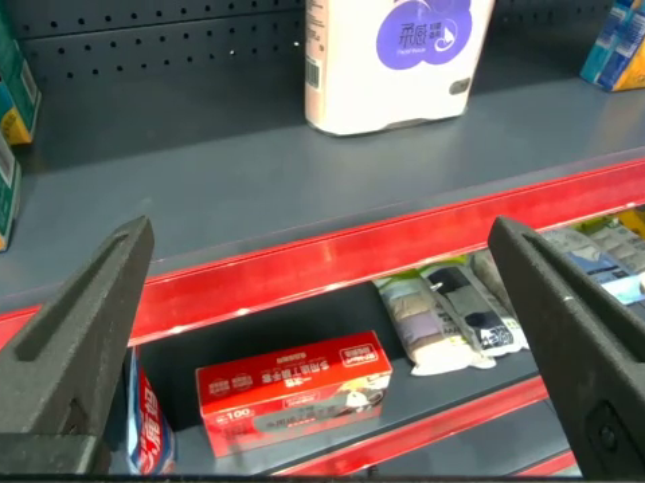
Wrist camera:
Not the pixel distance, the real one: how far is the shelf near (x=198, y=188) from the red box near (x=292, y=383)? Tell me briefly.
About 0.303 m apart.
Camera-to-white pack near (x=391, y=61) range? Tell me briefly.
Maybe 0.356 m.
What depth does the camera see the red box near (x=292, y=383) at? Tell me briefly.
Estimated at 0.535 m.
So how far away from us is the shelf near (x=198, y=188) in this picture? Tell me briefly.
The camera is 0.326 m from the shelf near (x=198, y=188).
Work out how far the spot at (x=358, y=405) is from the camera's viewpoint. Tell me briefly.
It's roughly 0.590 m from the lens.
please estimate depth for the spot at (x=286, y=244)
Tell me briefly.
Roughly 0.284 m from the viewpoint.
